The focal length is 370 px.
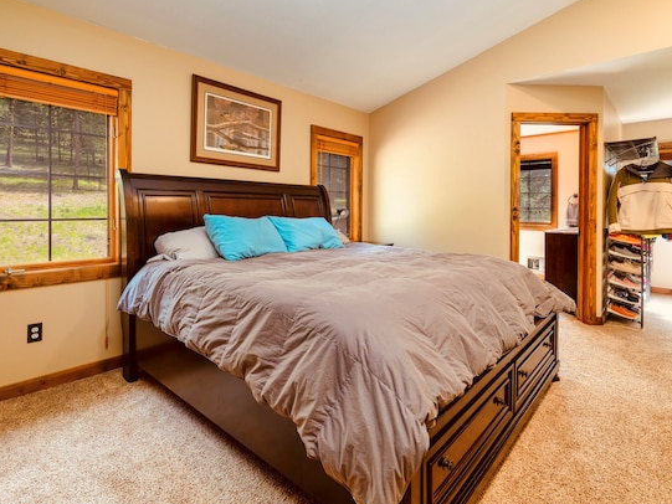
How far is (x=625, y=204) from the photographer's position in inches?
145

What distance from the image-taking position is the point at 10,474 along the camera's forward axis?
1.59 metres

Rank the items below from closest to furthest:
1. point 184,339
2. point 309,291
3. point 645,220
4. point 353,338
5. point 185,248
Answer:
point 353,338 < point 309,291 < point 184,339 < point 185,248 < point 645,220

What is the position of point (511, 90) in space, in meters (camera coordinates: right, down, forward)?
(1.69, -1.56, 3.62)

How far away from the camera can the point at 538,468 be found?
165 cm

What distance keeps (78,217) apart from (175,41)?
4.80 ft

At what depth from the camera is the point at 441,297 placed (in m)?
1.49

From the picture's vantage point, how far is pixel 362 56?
3.39m

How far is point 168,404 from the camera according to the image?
2.21 m

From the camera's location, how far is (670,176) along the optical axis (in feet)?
11.6

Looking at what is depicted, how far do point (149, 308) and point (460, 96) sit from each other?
11.6ft

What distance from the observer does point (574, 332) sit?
3.57 metres

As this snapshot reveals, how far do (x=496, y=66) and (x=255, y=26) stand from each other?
92.7 inches

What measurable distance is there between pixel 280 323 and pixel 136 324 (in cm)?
164

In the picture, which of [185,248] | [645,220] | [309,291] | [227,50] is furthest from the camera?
[645,220]

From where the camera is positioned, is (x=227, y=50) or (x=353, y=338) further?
(x=227, y=50)

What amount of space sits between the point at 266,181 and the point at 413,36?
1.81m

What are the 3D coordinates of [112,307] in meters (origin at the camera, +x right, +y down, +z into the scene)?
(-1.60, 0.39, 2.66)

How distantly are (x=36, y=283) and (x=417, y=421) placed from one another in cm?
247

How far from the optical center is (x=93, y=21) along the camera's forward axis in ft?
8.04

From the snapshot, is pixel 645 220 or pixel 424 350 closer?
pixel 424 350

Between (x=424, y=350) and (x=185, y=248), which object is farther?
(x=185, y=248)

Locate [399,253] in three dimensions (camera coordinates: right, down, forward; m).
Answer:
(0.45, 0.01, 2.64)
